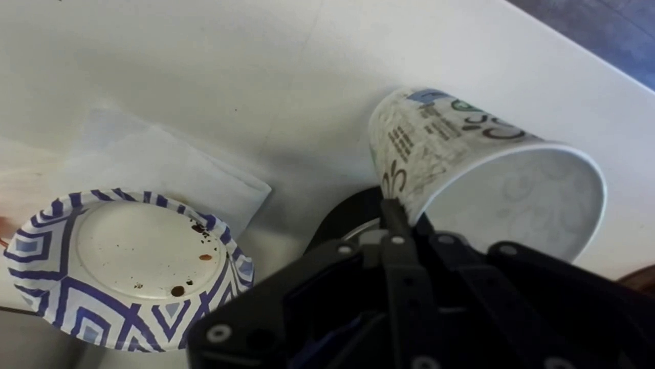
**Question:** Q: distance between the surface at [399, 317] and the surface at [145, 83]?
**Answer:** About 20.9 cm.

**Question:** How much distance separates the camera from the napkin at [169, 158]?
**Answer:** About 25.3 cm.

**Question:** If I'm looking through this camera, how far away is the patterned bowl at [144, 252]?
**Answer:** About 28.5 cm.

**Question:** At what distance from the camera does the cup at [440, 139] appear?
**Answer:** About 15.9 cm.

